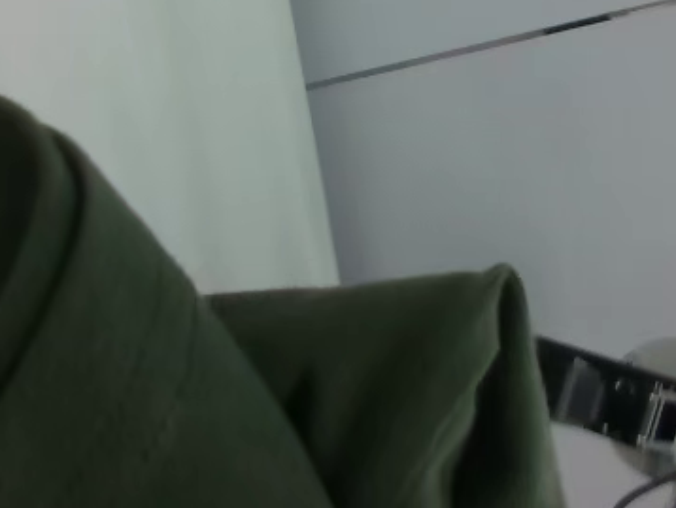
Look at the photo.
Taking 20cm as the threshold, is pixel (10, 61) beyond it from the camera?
yes

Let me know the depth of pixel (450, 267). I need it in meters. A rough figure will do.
0.80m

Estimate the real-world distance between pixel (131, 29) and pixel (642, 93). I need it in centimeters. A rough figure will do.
36cm

